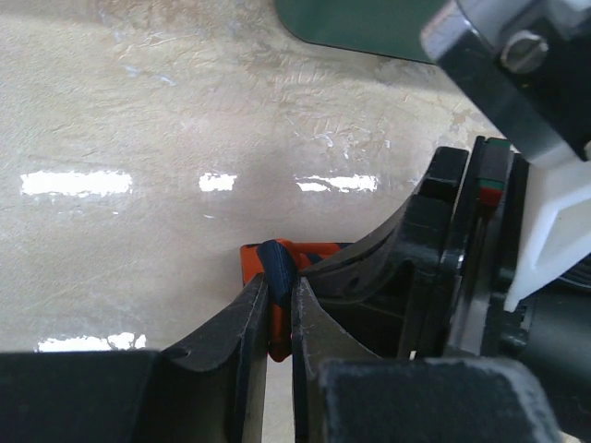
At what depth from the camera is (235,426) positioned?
0.069 metres

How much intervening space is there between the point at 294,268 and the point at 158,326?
95 mm

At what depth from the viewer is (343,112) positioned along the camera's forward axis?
219mm

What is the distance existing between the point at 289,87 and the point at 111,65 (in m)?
0.093

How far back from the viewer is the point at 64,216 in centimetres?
17.2

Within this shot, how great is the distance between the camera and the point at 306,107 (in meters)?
0.211

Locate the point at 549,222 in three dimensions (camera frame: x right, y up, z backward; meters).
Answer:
(0.051, 0.000, -0.073)

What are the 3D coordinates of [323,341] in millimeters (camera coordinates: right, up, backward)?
(5, -26, -80)

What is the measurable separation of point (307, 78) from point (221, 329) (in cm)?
16.8

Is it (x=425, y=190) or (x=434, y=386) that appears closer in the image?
(x=434, y=386)

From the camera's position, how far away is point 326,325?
0.304 feet

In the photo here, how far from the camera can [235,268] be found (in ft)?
0.650

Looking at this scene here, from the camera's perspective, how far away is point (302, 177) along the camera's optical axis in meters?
0.210

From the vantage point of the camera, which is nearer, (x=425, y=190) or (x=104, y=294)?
(x=425, y=190)

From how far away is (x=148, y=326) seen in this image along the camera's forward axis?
0.184m

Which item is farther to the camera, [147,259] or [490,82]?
[147,259]
